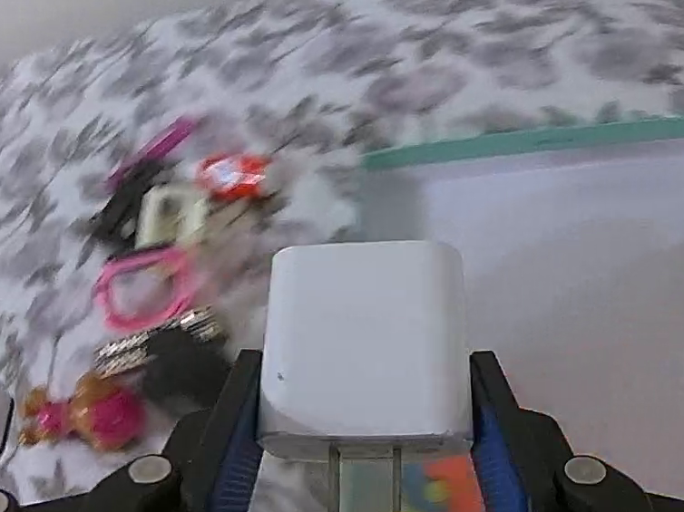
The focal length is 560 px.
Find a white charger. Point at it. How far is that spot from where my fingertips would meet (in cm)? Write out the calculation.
Where the fingertips would meet: pixel (364, 371), depth ≈ 12.9 cm
White charger: pixel (367, 358), depth ≈ 10.2 cm
Ahead = object depth - fingertip depth = 10.2 - 12.9 = -2.7 cm
Right of the fingertips ≈ 0.0 cm
Down from the fingertips ≈ -1.0 cm
Straight-line distance = sqrt(ahead^2 + right^2 + down^2) = sqrt((-2.7)^2 + 0.0^2 + (-1.0)^2) = 2.9 cm
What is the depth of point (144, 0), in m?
0.548
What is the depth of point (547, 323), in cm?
26.8
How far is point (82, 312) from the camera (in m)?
0.339
